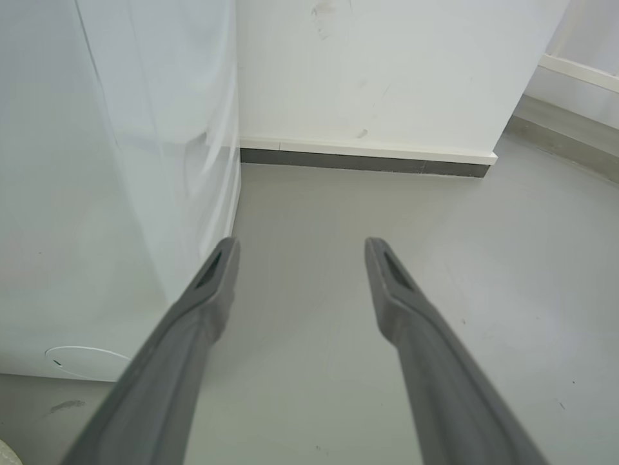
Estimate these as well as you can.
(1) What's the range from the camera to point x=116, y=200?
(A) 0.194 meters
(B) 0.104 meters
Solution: A
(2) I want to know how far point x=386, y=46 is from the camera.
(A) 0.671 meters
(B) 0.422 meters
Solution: A
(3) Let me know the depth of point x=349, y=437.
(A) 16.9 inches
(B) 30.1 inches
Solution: A
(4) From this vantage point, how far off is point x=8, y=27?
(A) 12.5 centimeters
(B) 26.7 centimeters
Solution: A
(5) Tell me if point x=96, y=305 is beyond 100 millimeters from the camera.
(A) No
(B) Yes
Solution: B
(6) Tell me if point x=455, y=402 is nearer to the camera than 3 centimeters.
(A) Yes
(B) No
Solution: B
